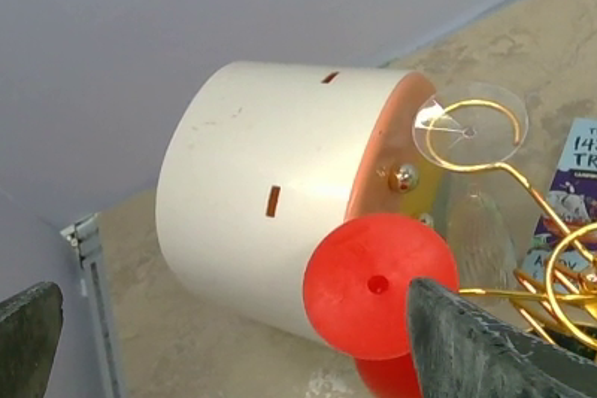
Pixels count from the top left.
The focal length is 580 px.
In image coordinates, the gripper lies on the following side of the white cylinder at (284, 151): left.
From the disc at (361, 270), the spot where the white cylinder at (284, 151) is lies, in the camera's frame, 3.4 centimeters left, 6.9 centimeters up and 12.8 centimeters forward.
